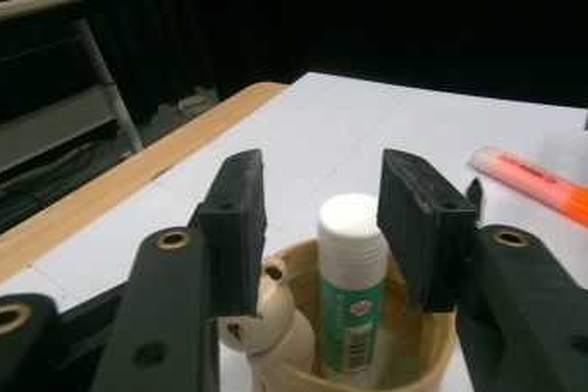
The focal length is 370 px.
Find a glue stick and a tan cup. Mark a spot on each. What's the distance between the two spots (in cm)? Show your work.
Glue stick: pixel (351, 241), depth ≈ 12.2 cm
Tan cup: pixel (416, 336), depth ≈ 17.8 cm
Gap in the image plane ≈ 6.4 cm
Depth gap = 17.8 - 12.2 = 5.6 cm
Straight-line distance = √(gap in the image plane² + depth gap²) = √(6.4² + 5.6²) = 8.5 cm
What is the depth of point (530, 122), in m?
0.365
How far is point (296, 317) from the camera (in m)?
0.126
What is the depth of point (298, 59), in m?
1.305
